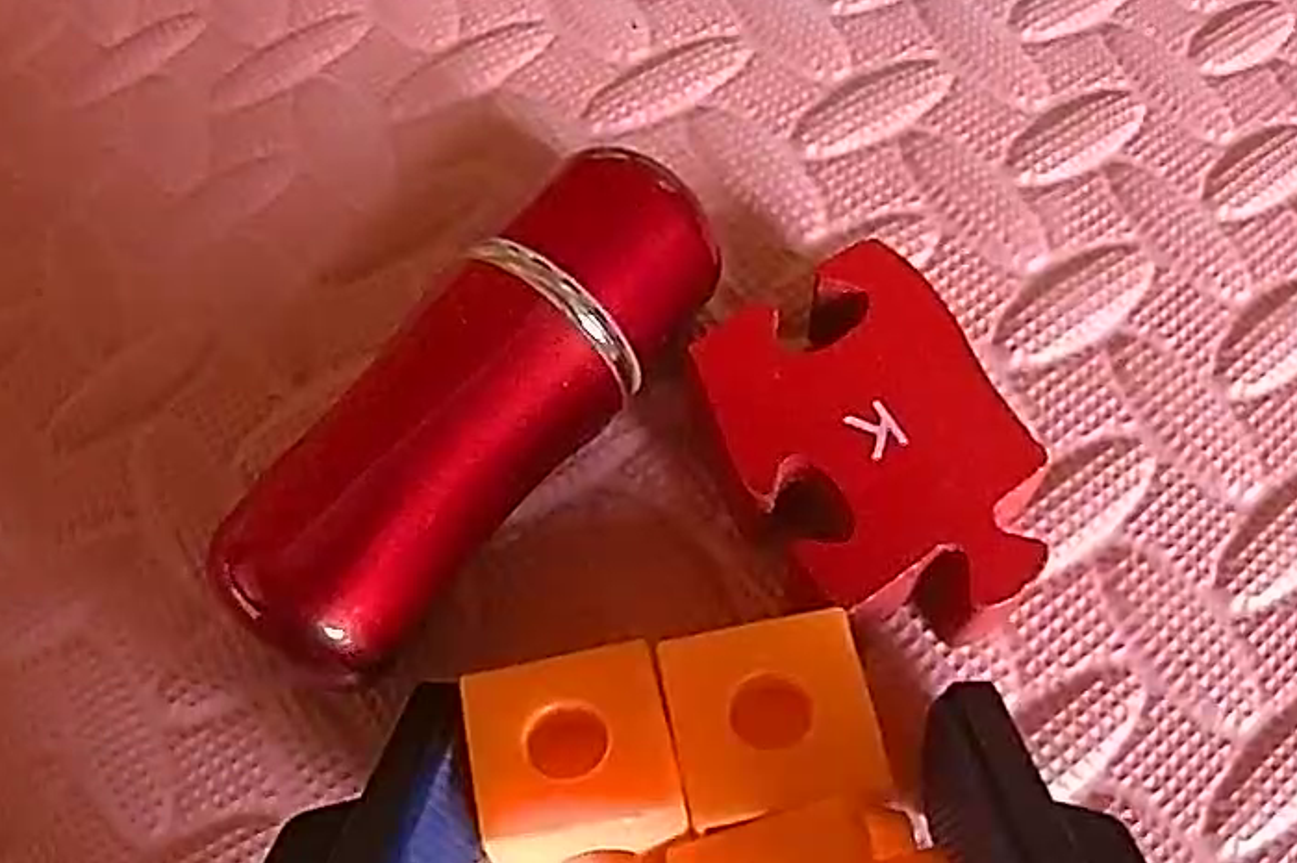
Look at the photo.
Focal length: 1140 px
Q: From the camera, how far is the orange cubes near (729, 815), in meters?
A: It's about 0.100 meters away.
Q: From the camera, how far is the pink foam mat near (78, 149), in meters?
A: It's about 0.168 meters away.
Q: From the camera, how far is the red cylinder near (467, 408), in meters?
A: It's about 0.119 meters away.
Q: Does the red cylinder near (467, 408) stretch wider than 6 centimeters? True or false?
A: False
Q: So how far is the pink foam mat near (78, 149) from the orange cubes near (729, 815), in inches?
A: It comes to 5.9 inches.
